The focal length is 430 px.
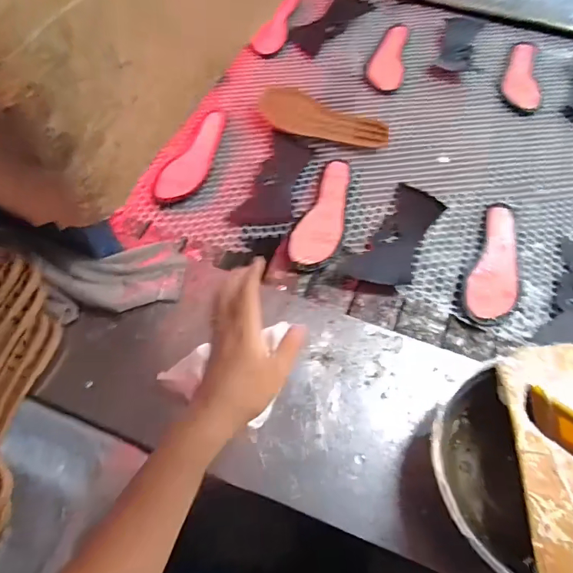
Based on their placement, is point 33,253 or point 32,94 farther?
point 33,253

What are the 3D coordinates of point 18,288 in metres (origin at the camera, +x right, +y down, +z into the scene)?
(-0.316, 0.002, 0.507)

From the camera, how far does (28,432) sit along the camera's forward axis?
463 mm

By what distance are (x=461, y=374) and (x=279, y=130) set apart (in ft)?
1.614

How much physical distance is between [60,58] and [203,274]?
28.7 cm

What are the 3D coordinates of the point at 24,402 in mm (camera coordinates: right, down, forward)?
(-288, 127, 475)

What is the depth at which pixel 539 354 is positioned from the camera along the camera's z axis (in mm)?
468

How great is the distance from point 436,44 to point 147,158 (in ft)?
2.295

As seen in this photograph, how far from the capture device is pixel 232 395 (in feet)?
1.148

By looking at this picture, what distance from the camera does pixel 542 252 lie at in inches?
25.68

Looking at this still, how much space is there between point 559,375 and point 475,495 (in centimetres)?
15.5

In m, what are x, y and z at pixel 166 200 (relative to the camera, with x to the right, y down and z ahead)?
(-0.186, -0.134, 0.669)

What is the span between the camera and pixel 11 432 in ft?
1.503

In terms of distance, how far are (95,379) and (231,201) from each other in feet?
1.120

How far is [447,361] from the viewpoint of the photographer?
530mm

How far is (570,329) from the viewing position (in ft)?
1.888

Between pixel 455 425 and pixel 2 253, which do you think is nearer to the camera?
pixel 455 425

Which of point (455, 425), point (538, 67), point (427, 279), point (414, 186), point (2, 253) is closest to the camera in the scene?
point (455, 425)

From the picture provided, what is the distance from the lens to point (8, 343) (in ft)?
1.587

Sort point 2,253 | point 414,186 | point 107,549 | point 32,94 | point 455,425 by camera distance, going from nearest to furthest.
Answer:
point 107,549, point 32,94, point 455,425, point 2,253, point 414,186

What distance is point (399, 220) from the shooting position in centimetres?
68.1

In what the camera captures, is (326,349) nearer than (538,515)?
No

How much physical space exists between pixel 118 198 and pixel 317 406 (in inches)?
13.20
